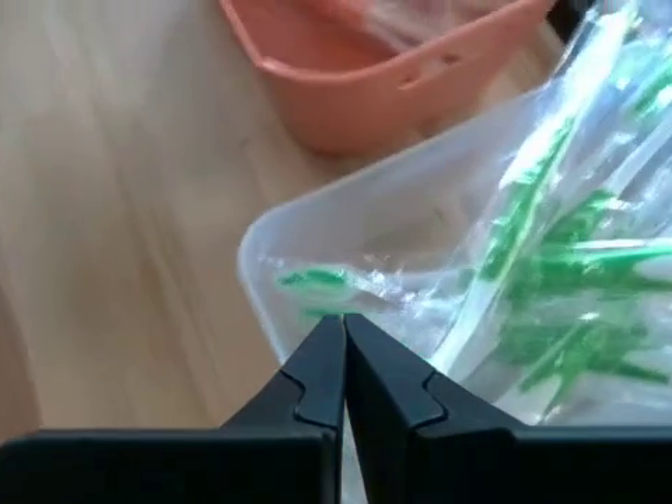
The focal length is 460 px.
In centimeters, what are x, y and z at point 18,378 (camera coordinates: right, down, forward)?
(-15.0, 6.0, 20.3)

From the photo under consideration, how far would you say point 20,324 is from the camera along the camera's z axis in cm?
21.0

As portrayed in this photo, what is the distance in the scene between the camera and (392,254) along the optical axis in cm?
21.3

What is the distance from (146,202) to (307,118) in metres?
0.099

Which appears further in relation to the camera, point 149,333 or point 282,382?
point 149,333

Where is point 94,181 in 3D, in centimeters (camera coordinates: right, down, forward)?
(-12.9, -3.8, 23.2)

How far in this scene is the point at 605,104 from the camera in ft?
0.521

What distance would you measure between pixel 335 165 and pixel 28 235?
0.535 ft

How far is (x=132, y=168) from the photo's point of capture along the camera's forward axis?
234mm

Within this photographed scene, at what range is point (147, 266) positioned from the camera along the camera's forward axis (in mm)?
218

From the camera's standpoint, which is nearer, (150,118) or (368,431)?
(368,431)

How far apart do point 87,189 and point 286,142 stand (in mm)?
108

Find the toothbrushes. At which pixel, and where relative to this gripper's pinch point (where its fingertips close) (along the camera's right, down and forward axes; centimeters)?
(577, 266), offset (7.0, -1.4, 3.3)

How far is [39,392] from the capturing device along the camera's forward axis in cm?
20.1

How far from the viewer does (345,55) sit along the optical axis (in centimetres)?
25.0

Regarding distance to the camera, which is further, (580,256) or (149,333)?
(149,333)

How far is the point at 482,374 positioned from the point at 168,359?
0.452 feet

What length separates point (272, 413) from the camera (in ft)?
0.197
